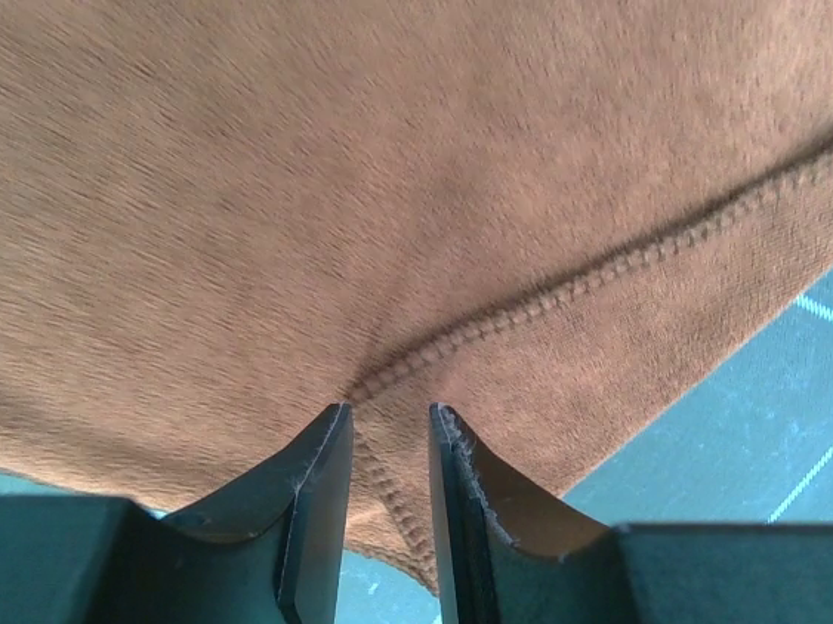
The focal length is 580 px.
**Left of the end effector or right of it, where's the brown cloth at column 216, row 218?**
left

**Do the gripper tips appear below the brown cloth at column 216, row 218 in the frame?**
yes

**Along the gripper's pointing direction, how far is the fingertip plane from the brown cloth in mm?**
31

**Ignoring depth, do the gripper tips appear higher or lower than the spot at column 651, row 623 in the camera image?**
higher

